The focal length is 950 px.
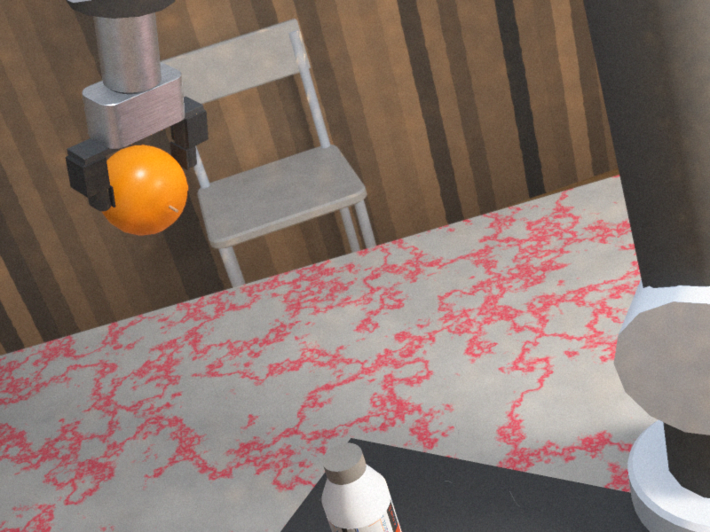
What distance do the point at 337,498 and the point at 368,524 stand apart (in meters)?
0.03

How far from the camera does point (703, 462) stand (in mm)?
661

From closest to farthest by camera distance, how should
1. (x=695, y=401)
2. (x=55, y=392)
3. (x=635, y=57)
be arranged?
(x=635, y=57), (x=695, y=401), (x=55, y=392)

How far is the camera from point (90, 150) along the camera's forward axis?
75.3 centimetres

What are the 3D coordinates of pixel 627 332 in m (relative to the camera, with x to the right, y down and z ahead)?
(0.174, 0.042, 0.608)

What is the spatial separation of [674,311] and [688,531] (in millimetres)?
181

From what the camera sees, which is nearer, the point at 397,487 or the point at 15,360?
the point at 397,487

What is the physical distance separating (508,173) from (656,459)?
2521 millimetres

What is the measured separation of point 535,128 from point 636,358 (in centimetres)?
260.4

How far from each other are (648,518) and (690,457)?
61mm

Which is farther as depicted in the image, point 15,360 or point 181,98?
point 15,360

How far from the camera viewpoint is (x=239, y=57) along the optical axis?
2687 millimetres

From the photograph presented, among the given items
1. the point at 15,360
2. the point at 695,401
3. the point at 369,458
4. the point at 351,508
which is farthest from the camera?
the point at 15,360

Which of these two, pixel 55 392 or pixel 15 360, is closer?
pixel 55 392

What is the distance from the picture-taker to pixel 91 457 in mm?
967

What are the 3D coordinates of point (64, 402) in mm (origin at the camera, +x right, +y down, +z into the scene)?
(-327, 154, 1069)

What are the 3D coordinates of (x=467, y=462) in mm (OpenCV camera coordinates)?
(97, 170, 822)

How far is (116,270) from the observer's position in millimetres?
3000

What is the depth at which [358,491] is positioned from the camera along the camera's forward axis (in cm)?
68.5

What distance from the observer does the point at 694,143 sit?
0.54 m

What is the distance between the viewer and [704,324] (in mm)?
580

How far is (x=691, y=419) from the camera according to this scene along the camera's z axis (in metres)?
0.62

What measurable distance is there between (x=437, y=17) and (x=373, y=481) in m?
2.40
